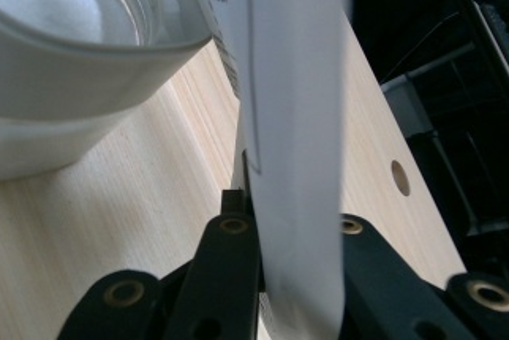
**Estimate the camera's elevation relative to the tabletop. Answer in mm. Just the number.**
165

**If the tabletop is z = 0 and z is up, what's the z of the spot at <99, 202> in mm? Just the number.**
0

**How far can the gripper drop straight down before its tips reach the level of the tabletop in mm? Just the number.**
94

